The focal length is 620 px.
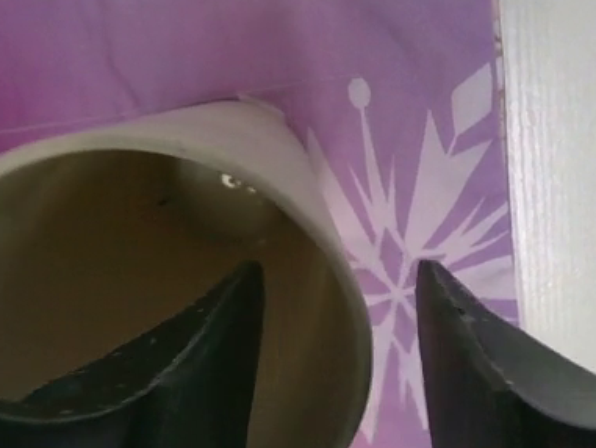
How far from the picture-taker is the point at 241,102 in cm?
22.6

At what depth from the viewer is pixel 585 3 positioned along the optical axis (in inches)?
8.27

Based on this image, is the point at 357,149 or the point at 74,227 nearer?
the point at 74,227

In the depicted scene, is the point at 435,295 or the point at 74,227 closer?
the point at 435,295

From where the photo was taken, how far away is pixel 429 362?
134 millimetres

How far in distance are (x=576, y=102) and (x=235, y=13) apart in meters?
0.131

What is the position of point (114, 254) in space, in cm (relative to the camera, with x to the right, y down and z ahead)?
(-5.5, 0.9, 19.2)

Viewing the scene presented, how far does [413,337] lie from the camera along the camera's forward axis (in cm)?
25.4

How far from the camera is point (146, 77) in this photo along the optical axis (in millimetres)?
224

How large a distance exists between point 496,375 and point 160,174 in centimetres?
17.2

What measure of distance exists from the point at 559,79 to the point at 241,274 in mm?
153

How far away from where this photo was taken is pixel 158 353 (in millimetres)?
93

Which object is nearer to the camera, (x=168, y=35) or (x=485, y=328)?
(x=485, y=328)

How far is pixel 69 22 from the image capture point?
0.219 metres

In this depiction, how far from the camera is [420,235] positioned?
0.240m

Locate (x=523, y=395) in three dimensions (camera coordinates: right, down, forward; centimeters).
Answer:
(2.7, 2.1, 7.3)

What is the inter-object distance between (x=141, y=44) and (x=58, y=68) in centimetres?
3.1

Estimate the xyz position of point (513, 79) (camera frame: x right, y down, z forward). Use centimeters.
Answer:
(8.1, -5.4, 22.0)

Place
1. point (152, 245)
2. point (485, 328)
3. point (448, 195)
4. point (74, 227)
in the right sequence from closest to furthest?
1. point (485, 328)
2. point (74, 227)
3. point (152, 245)
4. point (448, 195)

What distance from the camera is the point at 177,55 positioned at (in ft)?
0.725

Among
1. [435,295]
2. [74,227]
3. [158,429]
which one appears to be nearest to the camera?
[158,429]

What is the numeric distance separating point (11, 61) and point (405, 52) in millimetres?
141

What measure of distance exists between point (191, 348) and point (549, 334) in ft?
0.665
